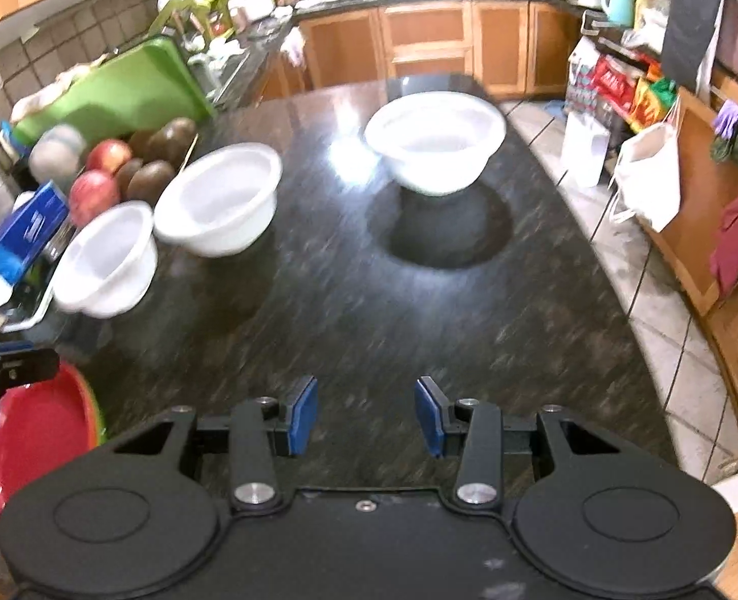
1. Looking at this photo, what's the depth of the point at (610, 247)?
Close to 156.8 centimeters.
2. what is the distance from camera to the point at (643, 41) minus the distance to the point at (94, 427)
86.2 centimeters farther.
3. What's the length of the vector from the point at (635, 216) to the point at (155, 365)?
Approximately 216.5 centimeters.
4. distance camera the point at (635, 216)
It's 163.7 centimeters away.
